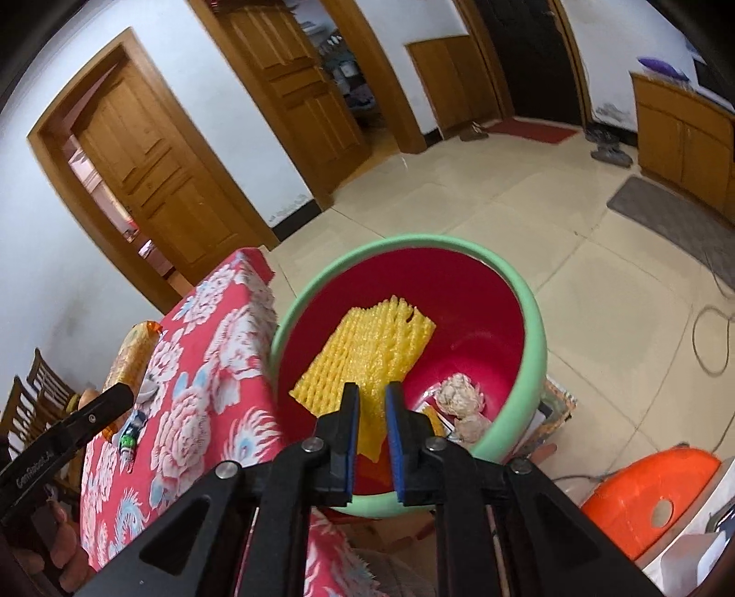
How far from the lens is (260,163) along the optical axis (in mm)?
1449

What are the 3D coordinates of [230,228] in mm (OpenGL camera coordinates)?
(-1003, 654, -1795)

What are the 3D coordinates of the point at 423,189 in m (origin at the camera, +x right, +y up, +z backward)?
(0.313, 0.740, -1.469)

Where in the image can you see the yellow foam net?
[363, 363]

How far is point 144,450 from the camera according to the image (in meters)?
0.220

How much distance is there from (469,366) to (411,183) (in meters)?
1.515

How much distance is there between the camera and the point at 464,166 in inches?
58.17

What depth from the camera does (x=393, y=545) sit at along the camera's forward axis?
1.621 ft

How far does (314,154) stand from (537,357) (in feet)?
7.151

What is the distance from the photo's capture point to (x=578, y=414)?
503mm

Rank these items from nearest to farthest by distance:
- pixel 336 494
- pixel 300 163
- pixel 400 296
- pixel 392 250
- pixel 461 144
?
1. pixel 336 494
2. pixel 392 250
3. pixel 400 296
4. pixel 300 163
5. pixel 461 144

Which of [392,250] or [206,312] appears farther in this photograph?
[206,312]

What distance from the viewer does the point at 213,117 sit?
3.754ft

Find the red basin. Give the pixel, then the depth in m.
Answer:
[524,294], 0.164 m

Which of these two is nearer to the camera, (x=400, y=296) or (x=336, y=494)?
(x=336, y=494)

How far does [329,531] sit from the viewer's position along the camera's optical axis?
0.129 meters

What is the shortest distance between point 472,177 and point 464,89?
1.164m

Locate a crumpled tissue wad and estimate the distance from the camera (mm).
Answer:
(459,397), 362 mm

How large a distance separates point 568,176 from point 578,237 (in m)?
0.553

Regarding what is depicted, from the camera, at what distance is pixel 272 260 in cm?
169.4

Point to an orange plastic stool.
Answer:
(652, 496)
